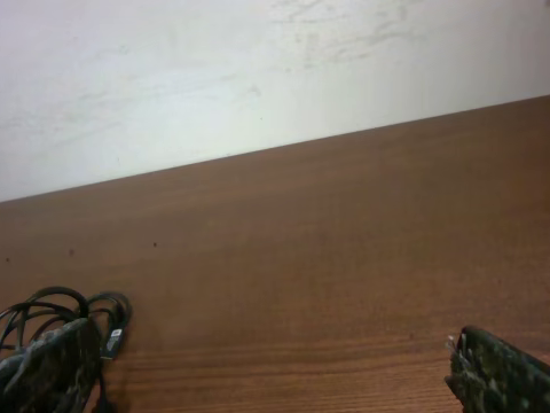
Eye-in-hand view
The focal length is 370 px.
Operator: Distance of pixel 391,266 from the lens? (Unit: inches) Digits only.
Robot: 13.1
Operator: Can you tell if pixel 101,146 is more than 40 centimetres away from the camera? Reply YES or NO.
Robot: YES.
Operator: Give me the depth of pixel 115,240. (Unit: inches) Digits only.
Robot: 19.1
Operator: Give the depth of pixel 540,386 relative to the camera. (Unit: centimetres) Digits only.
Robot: 6.5
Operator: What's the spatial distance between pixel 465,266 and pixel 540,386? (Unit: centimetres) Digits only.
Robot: 27.2
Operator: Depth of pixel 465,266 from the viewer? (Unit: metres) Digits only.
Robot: 0.311
